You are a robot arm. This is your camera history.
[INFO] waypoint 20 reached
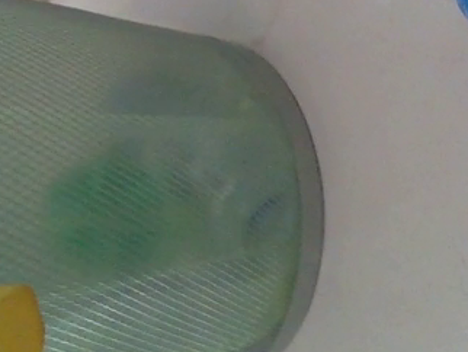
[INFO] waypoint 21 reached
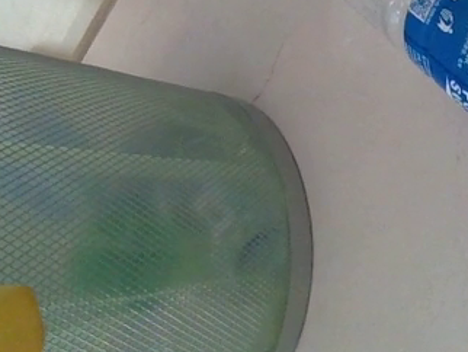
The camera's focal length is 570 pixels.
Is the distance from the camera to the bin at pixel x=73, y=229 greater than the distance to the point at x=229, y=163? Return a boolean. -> False
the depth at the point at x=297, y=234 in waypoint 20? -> From the look of it, the point at x=297, y=234 in waypoint 20 is 293 millimeters from the camera.
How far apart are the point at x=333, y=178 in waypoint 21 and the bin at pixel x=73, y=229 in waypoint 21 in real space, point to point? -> The point at x=333, y=178 in waypoint 21 and the bin at pixel x=73, y=229 in waypoint 21 are 143 millimeters apart.
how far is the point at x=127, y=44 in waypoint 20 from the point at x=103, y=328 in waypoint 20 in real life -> In the real scene, the point at x=103, y=328 in waypoint 20 and the point at x=127, y=44 in waypoint 20 are separated by 129 millimeters, point to point.
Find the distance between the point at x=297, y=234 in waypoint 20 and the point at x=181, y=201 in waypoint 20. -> The segment joining the point at x=297, y=234 in waypoint 20 and the point at x=181, y=201 in waypoint 20 has a length of 70 millimeters.
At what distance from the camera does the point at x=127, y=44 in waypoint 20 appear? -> The camera sees the point at x=127, y=44 in waypoint 20 at a depth of 278 millimeters.
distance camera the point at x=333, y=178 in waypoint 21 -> The point at x=333, y=178 in waypoint 21 sits 325 millimeters from the camera.
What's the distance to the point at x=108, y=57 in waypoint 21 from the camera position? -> The photo places the point at x=108, y=57 in waypoint 21 at a depth of 595 millimeters.
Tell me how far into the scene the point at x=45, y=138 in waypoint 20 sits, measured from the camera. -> The point at x=45, y=138 in waypoint 20 appears at a camera distance of 223 millimeters.
